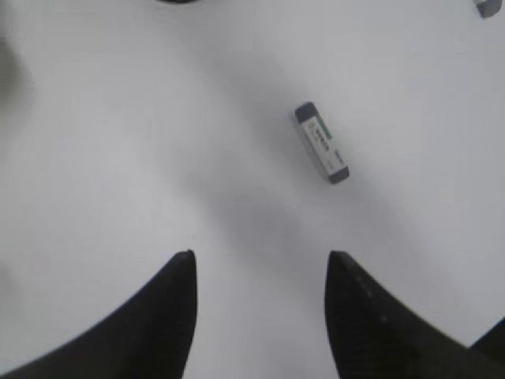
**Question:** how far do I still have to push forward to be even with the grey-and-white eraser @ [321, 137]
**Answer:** about 17.5 centimetres

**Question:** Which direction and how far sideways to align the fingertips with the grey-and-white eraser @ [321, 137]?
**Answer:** right 4.7 centimetres

